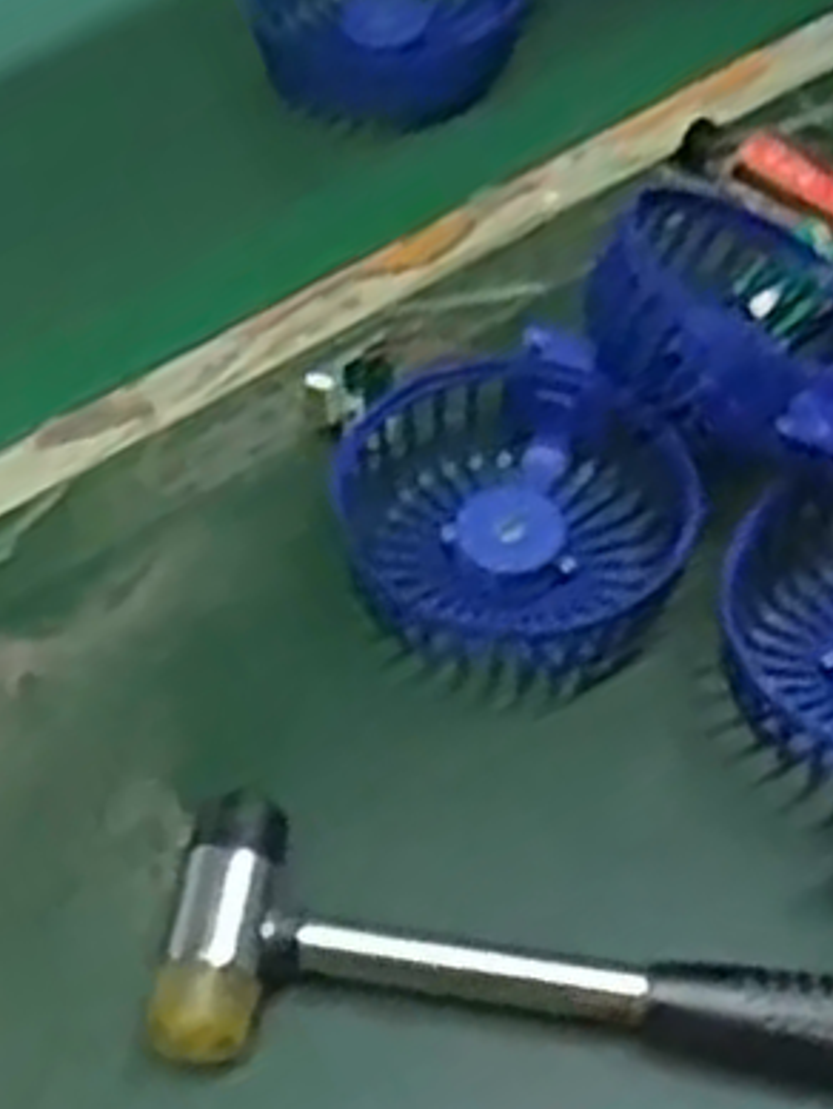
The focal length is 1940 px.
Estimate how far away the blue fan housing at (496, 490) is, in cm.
51.4
